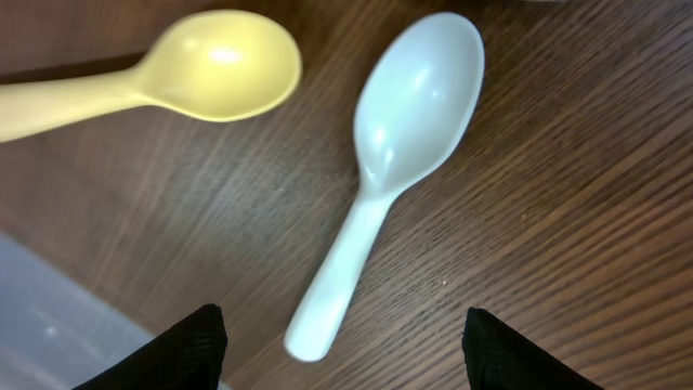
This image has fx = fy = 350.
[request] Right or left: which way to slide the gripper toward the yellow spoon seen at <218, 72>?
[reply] Left
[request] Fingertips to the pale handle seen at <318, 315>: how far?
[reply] ~62 millimetres
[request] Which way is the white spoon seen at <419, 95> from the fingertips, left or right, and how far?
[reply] Right by 22 millimetres
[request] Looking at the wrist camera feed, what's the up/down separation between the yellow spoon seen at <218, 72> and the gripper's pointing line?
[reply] Up by 60 millimetres
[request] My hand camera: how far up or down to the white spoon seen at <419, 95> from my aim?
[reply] Up by 55 millimetres
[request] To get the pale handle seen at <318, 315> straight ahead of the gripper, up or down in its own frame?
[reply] Down
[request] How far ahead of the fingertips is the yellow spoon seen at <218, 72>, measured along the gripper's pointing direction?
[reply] ~45 millimetres
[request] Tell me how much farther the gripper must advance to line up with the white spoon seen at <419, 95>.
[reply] ~32 millimetres
